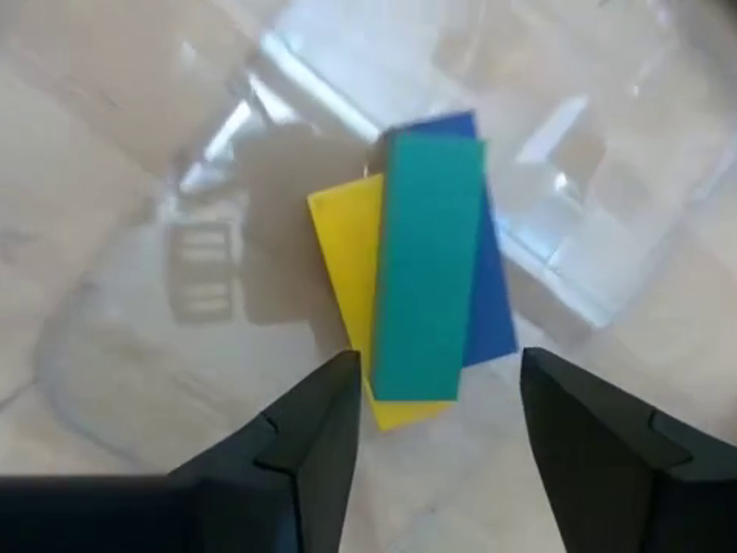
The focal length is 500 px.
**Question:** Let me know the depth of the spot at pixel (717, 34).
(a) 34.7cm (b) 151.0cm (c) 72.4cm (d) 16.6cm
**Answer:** (d) 16.6cm

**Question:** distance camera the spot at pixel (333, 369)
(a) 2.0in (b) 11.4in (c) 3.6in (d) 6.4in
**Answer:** (c) 3.6in

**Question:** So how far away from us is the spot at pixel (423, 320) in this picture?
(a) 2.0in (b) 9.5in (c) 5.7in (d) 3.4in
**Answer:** (c) 5.7in

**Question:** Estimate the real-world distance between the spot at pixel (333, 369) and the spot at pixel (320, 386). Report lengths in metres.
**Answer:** 0.008m

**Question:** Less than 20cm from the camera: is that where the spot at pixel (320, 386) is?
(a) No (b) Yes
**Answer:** (b) Yes

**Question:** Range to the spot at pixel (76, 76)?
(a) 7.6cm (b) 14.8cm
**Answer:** (b) 14.8cm

